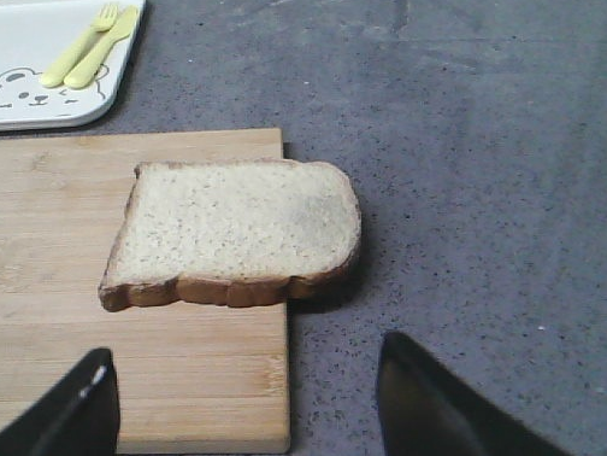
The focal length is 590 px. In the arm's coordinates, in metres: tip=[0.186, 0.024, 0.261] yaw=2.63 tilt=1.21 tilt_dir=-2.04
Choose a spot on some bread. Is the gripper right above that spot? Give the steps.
Bread: at (235, 233)
Going straight down, the gripper lands: below the image
Gap right in the image: about -0.022 m
Gap up in the image: about 0.176 m
Image right, in the arm's axes = (cos(yaw), sin(yaw)) = (cos(2.63), sin(2.63)) = (-0.872, 0.490)
Image up, in the arm's axes = (-sin(yaw), cos(yaw)) = (-0.490, -0.872)
Move = gap right * image right + gap up * image up = -0.022 * (-0.872, 0.490) + 0.176 * (-0.490, -0.872) = (-0.067, -0.164) m
Goal = tip + move = (0.186, 0.024) + (-0.067, -0.164) = (0.119, -0.140) m
Distance to move = sqrt((-0.067)^2 + (-0.164)^2) = 0.177 m
Lined up (within 0.02 m)? 0.177 >= 0.02, so no
